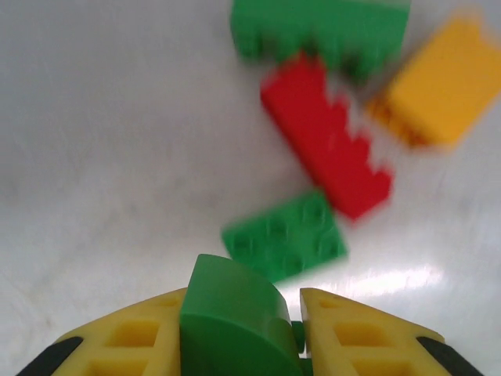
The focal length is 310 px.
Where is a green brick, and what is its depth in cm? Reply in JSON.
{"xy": [293, 238], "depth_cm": 12.8}
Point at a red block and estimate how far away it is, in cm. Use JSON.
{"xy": [310, 121], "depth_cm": 11.3}
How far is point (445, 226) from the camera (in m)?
0.145
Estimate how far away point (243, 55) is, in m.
0.138
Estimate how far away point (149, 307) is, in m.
0.076
